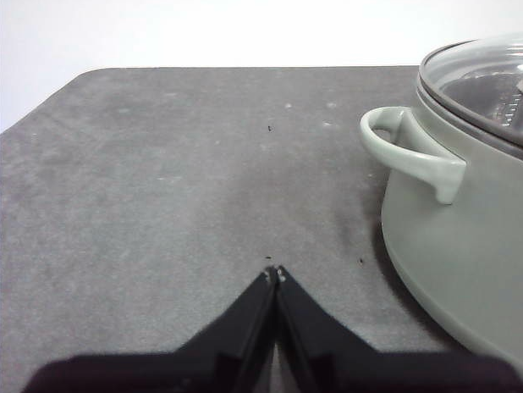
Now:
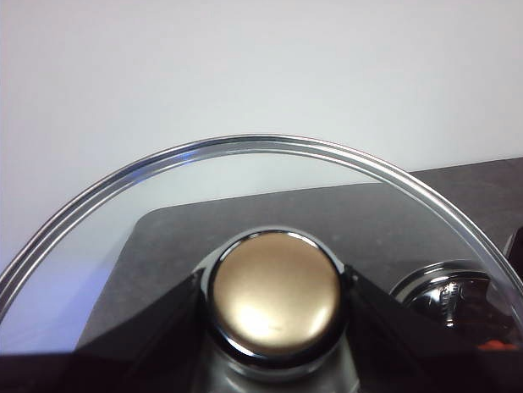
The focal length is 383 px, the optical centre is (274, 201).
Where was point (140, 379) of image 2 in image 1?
on the gripper
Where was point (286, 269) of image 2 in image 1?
out of view
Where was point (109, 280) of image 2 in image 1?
[23, 117]
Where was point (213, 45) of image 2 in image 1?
out of view
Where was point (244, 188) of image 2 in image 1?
[219, 54]
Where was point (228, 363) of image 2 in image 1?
moved
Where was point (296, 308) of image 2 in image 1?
out of view
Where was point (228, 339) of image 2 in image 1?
moved
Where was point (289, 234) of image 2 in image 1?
moved
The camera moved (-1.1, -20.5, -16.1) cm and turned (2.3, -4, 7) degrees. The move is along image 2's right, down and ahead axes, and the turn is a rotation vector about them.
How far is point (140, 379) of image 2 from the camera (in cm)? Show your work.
Match in image 1: it moves with the camera, so can't triangulate
Depth by eye ≈ 7.9 cm
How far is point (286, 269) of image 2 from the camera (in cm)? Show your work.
Match in image 1: out of view, so can't triangulate
Depth by eye ≈ 11.1 cm
